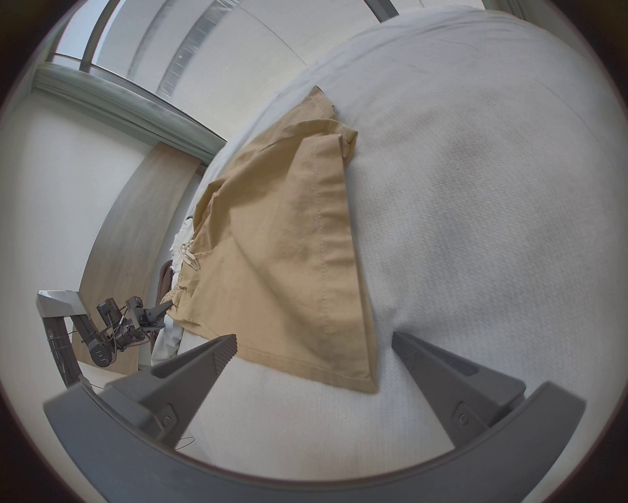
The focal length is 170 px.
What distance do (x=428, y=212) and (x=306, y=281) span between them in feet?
0.268

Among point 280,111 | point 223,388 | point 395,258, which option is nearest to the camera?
point 395,258

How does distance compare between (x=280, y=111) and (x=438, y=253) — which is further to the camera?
(x=280, y=111)

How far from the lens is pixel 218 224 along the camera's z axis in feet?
0.911

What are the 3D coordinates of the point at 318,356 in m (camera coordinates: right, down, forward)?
(0.004, 0.069, 0.101)

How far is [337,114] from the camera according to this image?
18.1 cm

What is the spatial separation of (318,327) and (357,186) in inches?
4.15

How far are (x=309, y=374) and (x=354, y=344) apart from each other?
4.4cm

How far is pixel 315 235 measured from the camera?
104 millimetres

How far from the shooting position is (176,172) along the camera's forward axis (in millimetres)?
958

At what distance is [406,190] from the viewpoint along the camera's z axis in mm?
96

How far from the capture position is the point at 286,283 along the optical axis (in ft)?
0.342

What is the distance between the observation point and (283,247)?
4.37 inches

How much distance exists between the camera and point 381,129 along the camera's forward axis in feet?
0.411

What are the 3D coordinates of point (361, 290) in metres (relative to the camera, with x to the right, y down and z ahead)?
(0.029, 0.023, 0.097)

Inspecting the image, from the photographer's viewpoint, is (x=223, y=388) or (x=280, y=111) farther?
(x=280, y=111)

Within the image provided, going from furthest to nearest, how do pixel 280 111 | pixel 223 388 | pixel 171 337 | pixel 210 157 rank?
pixel 210 157 → pixel 280 111 → pixel 171 337 → pixel 223 388

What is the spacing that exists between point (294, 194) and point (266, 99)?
48.74 inches

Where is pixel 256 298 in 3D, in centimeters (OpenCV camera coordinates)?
(-5.8, 4.8, 16.8)

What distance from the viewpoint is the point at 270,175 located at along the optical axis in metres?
0.201

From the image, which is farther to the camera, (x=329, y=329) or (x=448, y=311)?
(x=329, y=329)

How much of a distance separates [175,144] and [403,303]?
1.596 meters

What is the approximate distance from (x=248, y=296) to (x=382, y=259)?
145mm
